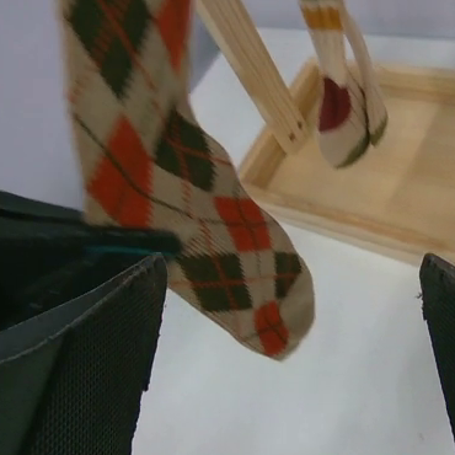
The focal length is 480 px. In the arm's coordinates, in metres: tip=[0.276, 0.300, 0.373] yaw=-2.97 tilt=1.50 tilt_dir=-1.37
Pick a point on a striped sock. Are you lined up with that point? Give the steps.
Striped sock: pixel (330, 36)
Going straight down, the gripper lands at: (438, 446)
Offset right in the picture ≈ 0.000 m
Offset up in the picture ≈ 0.216 m
Picture right, in the arm's axes = (cos(yaw), sin(yaw)) = (cos(-2.97), sin(-2.97)) = (-0.985, -0.171)
Picture up, in the arm's axes = (-sin(yaw), cos(yaw)) = (0.171, -0.985)
Move = offset right × picture right + offset up × picture up = 0.000 × (-0.985, -0.171) + 0.216 × (0.171, -0.985) = (0.037, -0.213) m
Goal = tip + move = (0.276, 0.300) + (0.037, -0.213) = (0.313, 0.087) m
Distance to move = √(0.037² + (-0.213)²) = 0.216 m
Lined up (within 0.02 m)? 0.216 ≥ 0.02, so no
